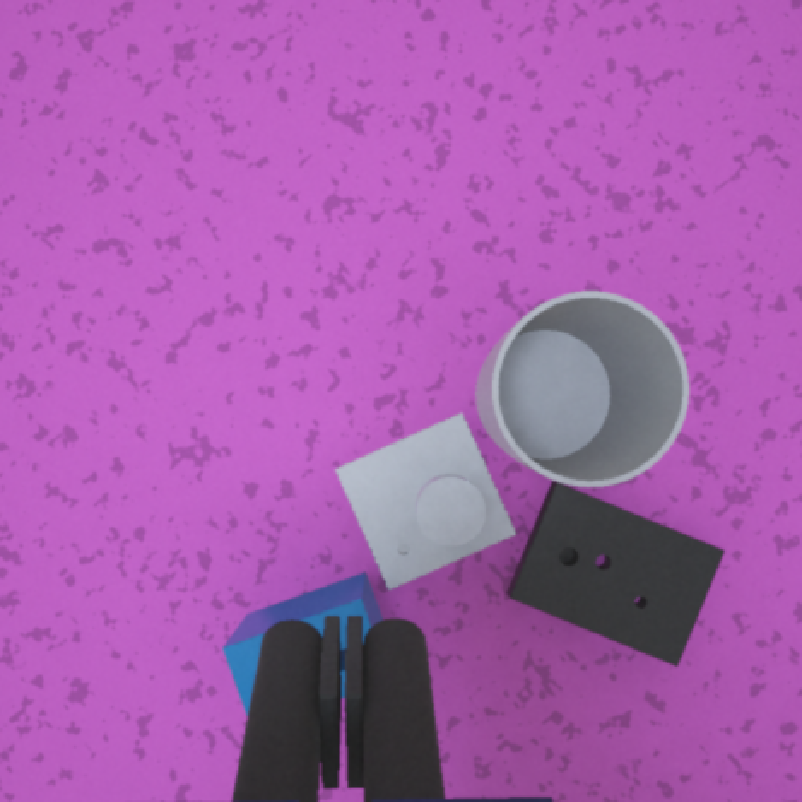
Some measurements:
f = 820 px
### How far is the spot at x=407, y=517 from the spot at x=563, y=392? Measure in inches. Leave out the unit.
3.8

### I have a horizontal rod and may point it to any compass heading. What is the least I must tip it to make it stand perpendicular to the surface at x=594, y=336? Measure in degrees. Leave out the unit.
3

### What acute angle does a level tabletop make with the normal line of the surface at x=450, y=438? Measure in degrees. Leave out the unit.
90

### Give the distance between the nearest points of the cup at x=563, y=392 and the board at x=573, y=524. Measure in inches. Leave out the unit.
0.3

